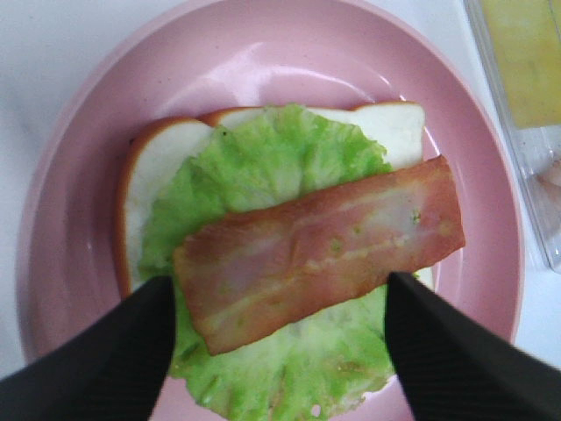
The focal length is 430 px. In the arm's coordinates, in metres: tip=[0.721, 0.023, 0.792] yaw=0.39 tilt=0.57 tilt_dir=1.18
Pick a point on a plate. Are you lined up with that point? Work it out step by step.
Plate: pixel (209, 56)
Where the gripper would land: (246, 288)
Offset right in the image ≈ -0.008 m
Offset up in the image ≈ 0.083 m
Image right, in the arm's axes = (cos(yaw), sin(yaw)) = (cos(0.39), sin(0.39)) = (0.925, 0.380)
Image up, in the arm's axes = (-sin(yaw), cos(yaw)) = (-0.380, 0.925)
Move = offset right * image right + offset up * image up = -0.008 * (0.925, 0.380) + 0.083 * (-0.380, 0.925) = (-0.039, 0.074) m
New position = tip + move = (0.721, 0.023) + (-0.039, 0.074) = (0.682, 0.097) m
Length of the move = sqrt((-0.039)^2 + 0.074^2) = 0.084 m
Lined up (within 0.02 m)? 0.084 >= 0.02, so no
